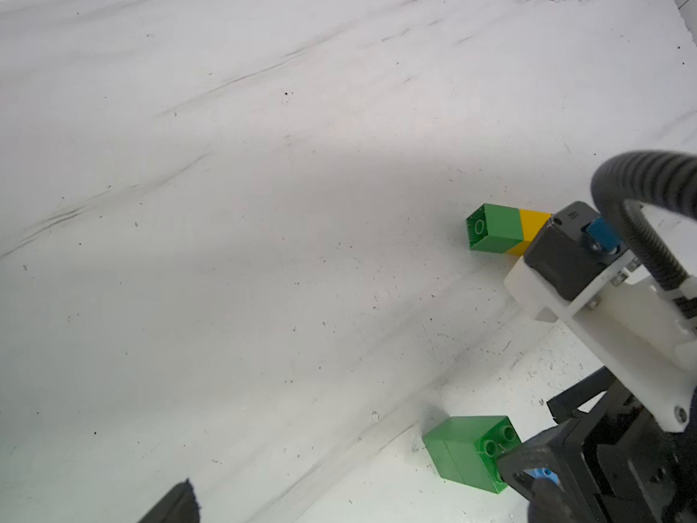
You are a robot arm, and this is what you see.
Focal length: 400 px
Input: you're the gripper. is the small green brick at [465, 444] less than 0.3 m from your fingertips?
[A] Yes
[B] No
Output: [A]
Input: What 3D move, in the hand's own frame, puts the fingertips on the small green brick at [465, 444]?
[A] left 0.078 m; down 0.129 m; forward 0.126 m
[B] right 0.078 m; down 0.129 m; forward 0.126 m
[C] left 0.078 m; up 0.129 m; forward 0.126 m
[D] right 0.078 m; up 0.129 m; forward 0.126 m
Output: [B]
